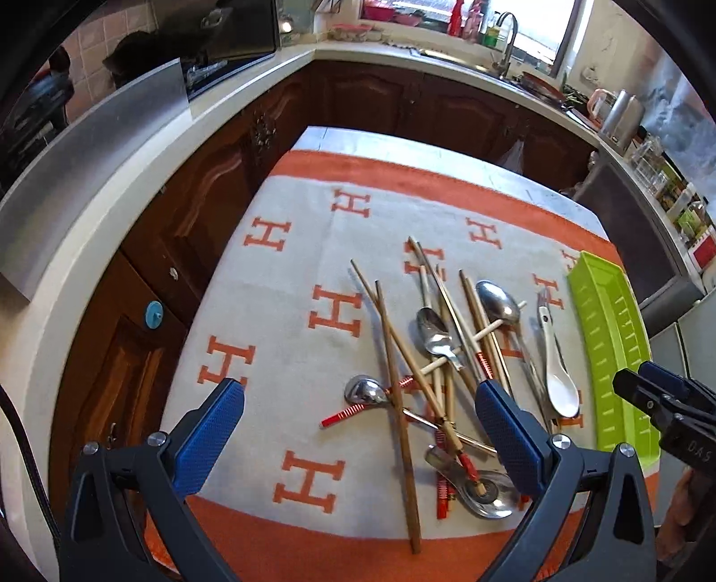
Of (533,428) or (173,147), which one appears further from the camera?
(173,147)

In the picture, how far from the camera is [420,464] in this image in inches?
7.36

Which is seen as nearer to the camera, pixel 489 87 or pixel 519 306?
pixel 519 306

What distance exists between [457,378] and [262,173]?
570 mm

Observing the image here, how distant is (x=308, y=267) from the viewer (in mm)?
267

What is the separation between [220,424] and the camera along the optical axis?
88mm

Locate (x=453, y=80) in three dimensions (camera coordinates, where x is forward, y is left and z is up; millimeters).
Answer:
(610, -306, 700)

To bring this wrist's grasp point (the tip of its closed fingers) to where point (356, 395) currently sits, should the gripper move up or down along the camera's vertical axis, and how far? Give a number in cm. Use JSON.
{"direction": "down", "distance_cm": 3.7}

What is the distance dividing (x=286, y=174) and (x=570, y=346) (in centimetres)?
42.7

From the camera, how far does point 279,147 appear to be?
0.599 m

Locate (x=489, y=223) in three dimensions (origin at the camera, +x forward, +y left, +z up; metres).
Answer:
(0.334, -0.182, 0.110)

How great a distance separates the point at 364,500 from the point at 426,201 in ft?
1.114

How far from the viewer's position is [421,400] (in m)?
0.214

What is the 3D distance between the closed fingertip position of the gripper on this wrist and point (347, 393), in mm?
87

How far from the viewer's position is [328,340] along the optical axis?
9.13 inches

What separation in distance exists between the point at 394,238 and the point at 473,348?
147 millimetres

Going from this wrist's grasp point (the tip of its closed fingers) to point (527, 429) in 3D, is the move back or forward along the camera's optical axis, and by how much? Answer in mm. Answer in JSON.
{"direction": "back", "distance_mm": 60}

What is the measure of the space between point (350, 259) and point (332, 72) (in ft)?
2.559

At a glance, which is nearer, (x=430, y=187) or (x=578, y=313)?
(x=578, y=313)

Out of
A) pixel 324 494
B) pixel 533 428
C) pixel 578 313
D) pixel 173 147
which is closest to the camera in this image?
pixel 533 428

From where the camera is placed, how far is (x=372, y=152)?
1.290 ft

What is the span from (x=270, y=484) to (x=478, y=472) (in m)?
0.165

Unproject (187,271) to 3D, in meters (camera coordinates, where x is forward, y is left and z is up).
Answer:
(0.362, 0.258, 0.049)

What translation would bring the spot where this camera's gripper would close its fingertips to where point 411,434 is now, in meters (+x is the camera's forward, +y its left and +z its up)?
(0.068, -0.044, -0.069)

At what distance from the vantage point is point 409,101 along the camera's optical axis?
703 mm

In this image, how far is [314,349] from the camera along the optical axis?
0.744ft

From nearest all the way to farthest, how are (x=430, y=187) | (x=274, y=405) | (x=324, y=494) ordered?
(x=324, y=494), (x=274, y=405), (x=430, y=187)
